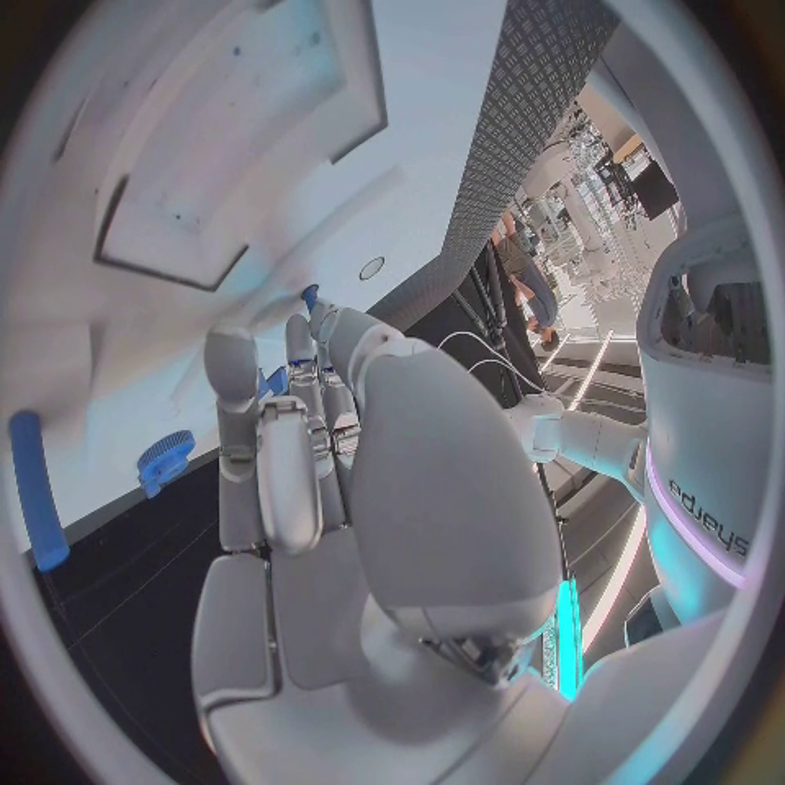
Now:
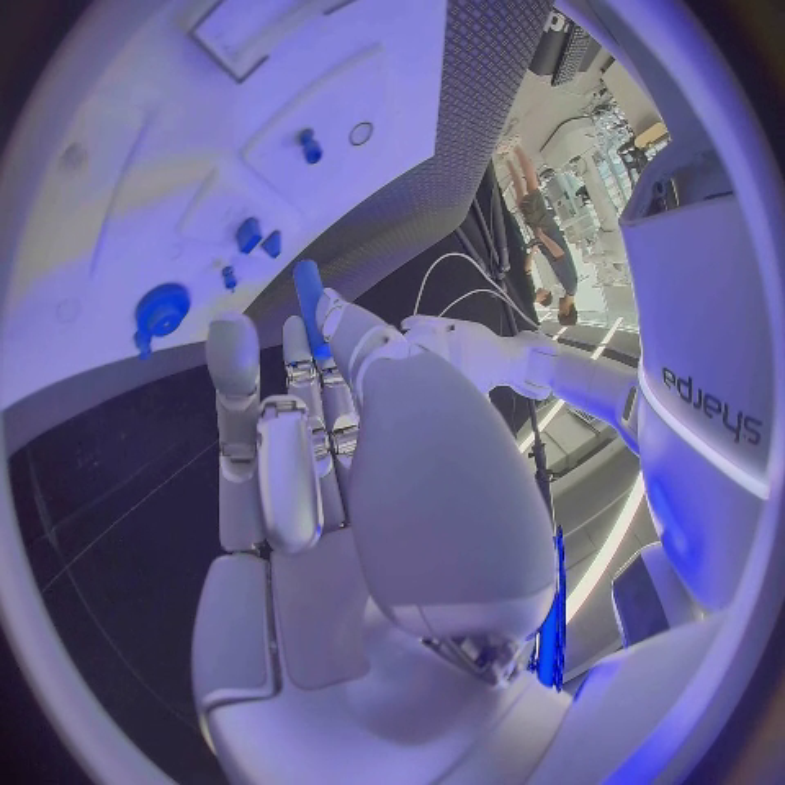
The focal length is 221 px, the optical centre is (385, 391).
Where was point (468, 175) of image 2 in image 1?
[470, 253]
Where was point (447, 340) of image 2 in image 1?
hidden
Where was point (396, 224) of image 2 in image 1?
[398, 311]
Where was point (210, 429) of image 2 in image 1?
[214, 503]
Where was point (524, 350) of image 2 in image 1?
[532, 420]
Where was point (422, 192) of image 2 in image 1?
[426, 281]
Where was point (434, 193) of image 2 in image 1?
[436, 278]
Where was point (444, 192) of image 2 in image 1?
[445, 273]
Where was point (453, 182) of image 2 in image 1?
[455, 263]
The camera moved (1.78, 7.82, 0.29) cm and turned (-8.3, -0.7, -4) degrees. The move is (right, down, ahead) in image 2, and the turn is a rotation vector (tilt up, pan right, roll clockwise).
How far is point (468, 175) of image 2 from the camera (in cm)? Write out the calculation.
Same point in image 1: (470, 253)
Lens distortion: too large to triangulate
Depth by eye ≈ 29.8 cm
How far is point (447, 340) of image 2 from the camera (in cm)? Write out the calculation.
Same point in image 1: hidden, so can't triangulate
Depth by eye ≈ 32.3 cm
